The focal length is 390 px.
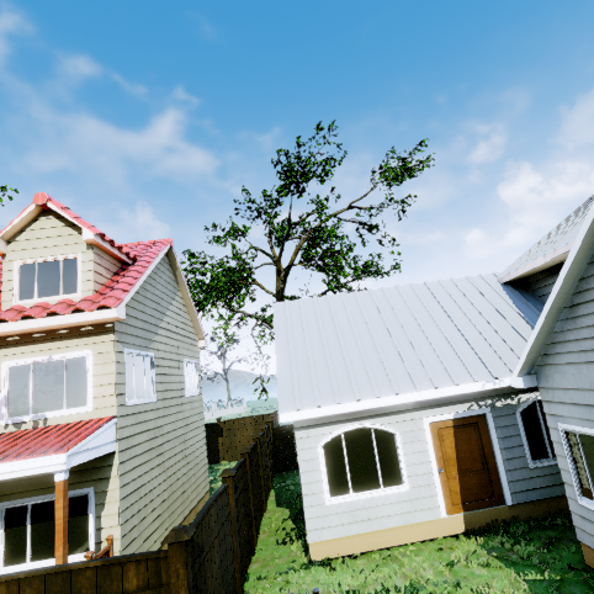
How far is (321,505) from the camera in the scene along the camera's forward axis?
9286 millimetres

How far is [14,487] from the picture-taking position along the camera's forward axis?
9.15 meters

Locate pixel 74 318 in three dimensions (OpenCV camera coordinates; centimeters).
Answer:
(-500, 48, 937)

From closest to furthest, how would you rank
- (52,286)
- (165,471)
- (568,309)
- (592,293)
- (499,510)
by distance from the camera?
(592,293) < (568,309) < (499,510) < (52,286) < (165,471)

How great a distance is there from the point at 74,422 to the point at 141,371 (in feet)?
7.09

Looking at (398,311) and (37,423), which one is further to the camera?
(398,311)

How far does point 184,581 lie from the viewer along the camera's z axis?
200 inches

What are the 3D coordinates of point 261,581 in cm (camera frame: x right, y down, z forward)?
(-71, 612, 877)

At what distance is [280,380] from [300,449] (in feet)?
5.62

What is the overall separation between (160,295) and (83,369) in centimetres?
421

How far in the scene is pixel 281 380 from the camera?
401 inches

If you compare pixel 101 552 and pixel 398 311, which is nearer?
pixel 101 552

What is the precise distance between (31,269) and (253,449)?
794 centimetres

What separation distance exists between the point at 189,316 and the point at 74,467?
320 inches

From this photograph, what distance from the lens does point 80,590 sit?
518cm

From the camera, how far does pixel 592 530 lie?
6.64 meters

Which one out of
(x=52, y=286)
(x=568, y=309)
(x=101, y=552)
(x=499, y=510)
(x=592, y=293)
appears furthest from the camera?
(x=52, y=286)

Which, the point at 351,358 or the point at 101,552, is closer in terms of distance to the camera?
the point at 101,552

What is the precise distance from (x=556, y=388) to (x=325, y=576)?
593cm

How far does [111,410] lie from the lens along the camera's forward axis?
9431 mm

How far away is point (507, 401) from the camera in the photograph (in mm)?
9656

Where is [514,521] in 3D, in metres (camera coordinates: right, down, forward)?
(5.14, 5.29, 9.09)

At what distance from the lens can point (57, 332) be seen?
387 inches
